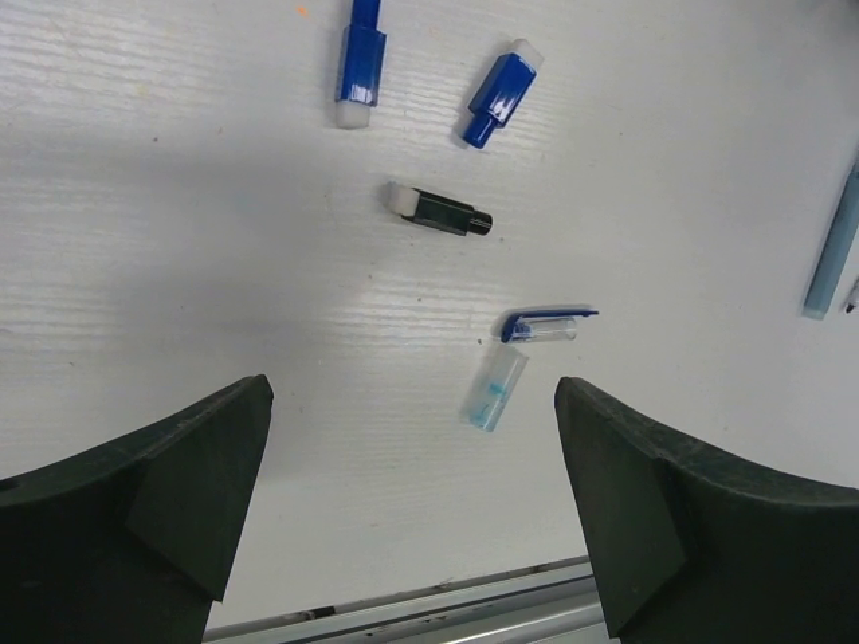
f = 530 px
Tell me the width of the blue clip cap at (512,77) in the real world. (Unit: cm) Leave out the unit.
1.4
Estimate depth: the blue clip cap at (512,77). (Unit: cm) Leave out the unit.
18.6
